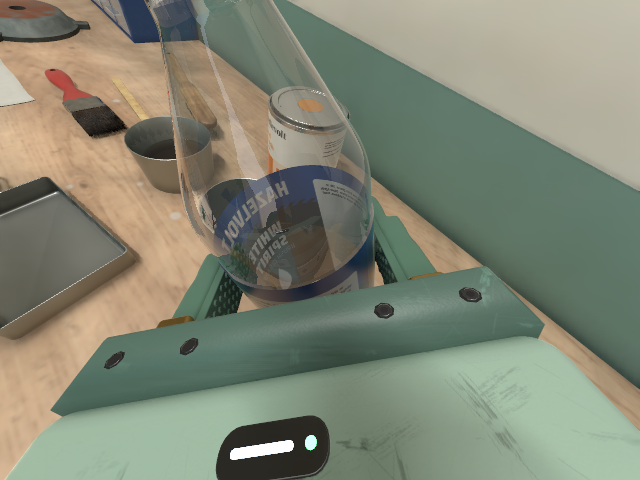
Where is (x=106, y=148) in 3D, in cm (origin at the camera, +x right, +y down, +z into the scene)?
(-32.4, -13.9, 36.5)

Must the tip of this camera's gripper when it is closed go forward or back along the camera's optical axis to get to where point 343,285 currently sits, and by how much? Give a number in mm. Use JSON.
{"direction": "back", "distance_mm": 59}

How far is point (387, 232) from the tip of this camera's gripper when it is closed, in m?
0.061

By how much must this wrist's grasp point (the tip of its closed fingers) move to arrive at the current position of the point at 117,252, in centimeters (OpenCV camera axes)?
(-22.1, 2.4, 12.2)

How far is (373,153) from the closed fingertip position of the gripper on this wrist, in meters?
0.319

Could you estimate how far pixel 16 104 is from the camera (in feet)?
1.263

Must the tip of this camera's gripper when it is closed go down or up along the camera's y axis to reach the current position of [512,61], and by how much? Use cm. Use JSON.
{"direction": "up", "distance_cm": 17.2}

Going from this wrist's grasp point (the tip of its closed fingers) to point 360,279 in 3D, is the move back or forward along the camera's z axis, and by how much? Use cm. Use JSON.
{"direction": "back", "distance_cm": 5.0}

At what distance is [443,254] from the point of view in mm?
364

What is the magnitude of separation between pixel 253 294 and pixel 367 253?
0.157ft

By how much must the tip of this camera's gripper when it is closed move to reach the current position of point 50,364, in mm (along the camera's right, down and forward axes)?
(-222, 118, 55)

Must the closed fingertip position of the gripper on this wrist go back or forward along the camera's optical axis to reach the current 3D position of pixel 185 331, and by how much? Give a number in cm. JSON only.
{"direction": "back", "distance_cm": 8.6}

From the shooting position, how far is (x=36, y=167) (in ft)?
1.058

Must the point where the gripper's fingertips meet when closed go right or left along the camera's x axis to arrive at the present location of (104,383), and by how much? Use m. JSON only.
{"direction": "left", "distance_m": 0.042}

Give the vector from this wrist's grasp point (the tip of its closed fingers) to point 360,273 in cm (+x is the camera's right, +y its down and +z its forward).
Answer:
(2.7, 2.4, -5.3)

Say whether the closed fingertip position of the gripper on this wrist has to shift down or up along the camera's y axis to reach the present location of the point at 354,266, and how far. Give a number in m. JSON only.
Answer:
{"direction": "down", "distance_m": 0.020}

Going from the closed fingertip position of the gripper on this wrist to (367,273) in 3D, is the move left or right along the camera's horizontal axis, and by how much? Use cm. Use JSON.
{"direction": "right", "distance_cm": 3.1}

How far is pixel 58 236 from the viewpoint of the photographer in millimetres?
272

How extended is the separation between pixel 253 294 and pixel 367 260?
0.048 meters
